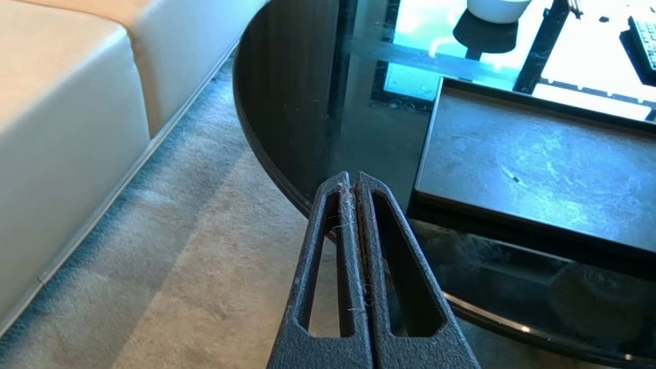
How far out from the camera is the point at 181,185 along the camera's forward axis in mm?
1144

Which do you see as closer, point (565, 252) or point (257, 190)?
point (565, 252)

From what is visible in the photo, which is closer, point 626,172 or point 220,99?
point 626,172

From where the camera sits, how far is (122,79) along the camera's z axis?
86.1cm

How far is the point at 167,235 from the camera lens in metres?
1.033

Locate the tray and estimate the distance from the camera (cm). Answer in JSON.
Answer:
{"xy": [577, 178], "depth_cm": 57.2}

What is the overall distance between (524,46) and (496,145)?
31.0 centimetres

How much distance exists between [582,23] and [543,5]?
0.085 meters

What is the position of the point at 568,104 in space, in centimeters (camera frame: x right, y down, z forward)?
(32.2, -10.6, 66.3)

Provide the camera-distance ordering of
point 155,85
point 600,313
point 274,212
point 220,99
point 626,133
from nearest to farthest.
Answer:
point 600,313 → point 626,133 → point 155,85 → point 274,212 → point 220,99

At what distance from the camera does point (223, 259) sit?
993 mm

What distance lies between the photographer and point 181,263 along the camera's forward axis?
38.64 inches

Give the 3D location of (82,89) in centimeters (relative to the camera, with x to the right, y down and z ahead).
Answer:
(-38.2, -14.6, 74.1)

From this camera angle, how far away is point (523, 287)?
1.497 feet

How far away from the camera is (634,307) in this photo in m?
0.451

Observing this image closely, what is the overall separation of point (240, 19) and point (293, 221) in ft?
2.102

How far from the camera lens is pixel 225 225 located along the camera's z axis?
1061 millimetres

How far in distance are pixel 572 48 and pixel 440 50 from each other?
236 mm
